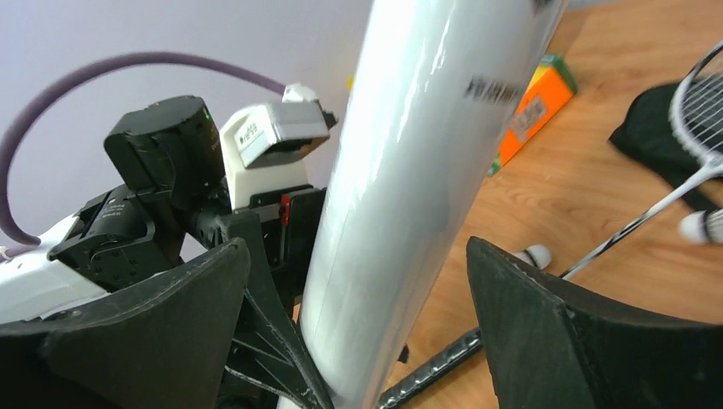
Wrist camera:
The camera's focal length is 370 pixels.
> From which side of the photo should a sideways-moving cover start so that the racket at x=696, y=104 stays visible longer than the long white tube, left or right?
left
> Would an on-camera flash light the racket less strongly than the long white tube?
yes
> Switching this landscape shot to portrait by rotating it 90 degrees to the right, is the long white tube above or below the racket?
above
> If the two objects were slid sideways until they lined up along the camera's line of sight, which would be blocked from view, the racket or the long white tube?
the racket
